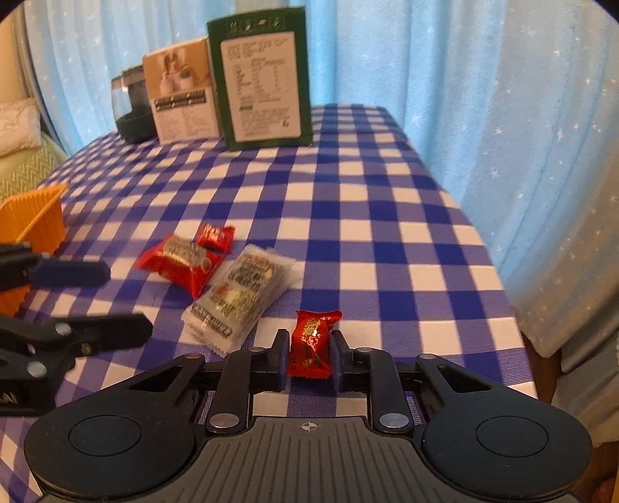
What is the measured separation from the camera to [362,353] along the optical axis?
0.097 metres

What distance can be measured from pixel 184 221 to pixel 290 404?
21.6 cm

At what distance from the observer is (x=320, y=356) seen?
5.29 inches

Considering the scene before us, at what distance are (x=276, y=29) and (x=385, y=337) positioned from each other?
14.17 inches

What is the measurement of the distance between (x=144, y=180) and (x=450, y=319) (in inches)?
16.17

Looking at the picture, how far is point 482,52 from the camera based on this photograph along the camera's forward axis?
397mm

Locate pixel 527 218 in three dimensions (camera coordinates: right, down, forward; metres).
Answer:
(0.591, -0.135, 0.610)

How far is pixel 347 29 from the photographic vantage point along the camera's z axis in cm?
44.8

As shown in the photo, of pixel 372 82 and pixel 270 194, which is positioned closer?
pixel 270 194

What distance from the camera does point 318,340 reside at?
139mm

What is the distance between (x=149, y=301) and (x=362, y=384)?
0.195 meters

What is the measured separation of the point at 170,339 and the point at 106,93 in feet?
3.595

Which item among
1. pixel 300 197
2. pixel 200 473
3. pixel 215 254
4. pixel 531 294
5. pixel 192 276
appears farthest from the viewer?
pixel 531 294

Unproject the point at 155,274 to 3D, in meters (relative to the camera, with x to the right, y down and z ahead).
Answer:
(-0.137, 0.006, 0.234)

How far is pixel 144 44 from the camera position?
1.907 feet

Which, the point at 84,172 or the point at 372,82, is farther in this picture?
the point at 372,82

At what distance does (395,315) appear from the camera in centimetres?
19.7

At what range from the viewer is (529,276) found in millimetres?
791

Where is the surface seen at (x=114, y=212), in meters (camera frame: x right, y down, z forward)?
(-0.251, -0.072, 0.308)

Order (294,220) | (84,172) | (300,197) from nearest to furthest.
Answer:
(294,220)
(300,197)
(84,172)

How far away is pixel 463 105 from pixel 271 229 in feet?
1.839

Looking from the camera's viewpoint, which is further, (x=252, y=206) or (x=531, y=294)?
(x=531, y=294)

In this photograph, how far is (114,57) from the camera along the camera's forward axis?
0.621m
